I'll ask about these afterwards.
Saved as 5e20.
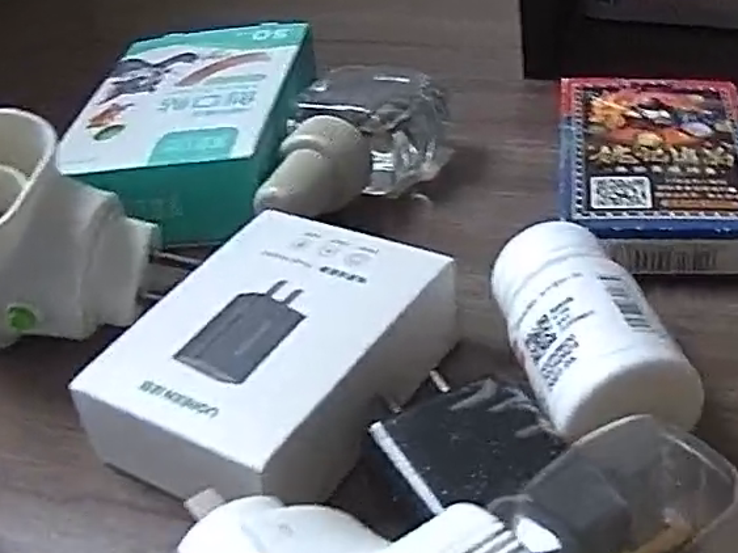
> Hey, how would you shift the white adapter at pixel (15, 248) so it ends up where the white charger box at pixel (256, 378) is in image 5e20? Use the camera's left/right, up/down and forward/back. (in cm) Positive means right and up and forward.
[7, -3, -2]
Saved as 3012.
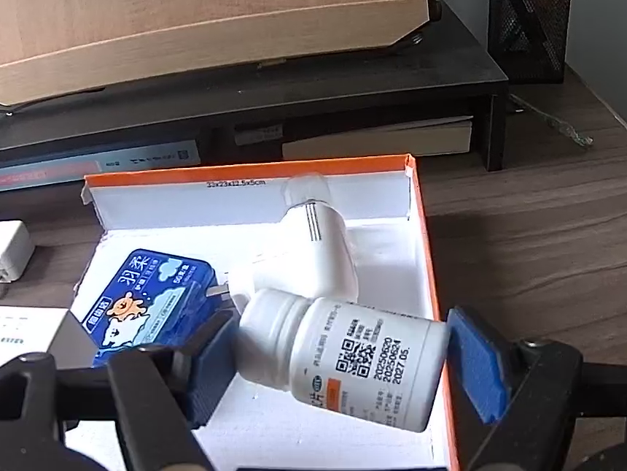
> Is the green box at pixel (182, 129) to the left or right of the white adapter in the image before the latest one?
right
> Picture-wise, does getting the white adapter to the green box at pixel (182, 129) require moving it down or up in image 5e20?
up
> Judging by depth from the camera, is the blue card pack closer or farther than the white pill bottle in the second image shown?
farther
